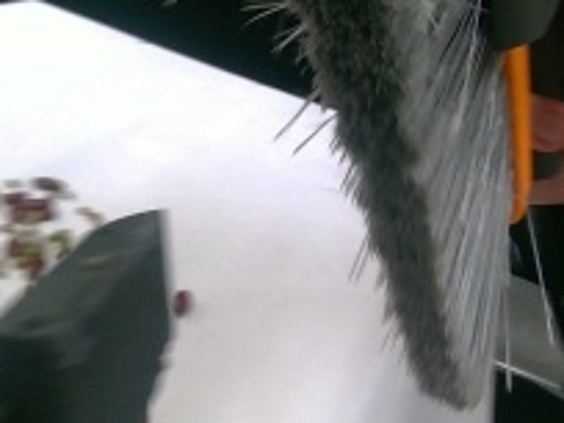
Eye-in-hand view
camera depth of pixel (59, 34): 57.3 centimetres
pixel (6, 327) range from camera: 7.2 centimetres
pixel (181, 330) depth (from camera): 27.9 centimetres
